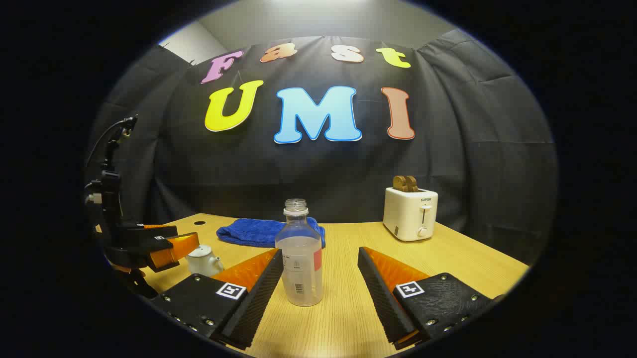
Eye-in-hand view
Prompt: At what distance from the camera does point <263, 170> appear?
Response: 0.68 m.

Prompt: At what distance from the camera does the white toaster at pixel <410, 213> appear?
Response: 0.39 m.

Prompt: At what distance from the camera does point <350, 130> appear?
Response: 0.63 m.

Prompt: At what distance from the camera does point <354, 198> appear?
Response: 0.65 m.

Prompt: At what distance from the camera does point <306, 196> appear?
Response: 0.67 m.

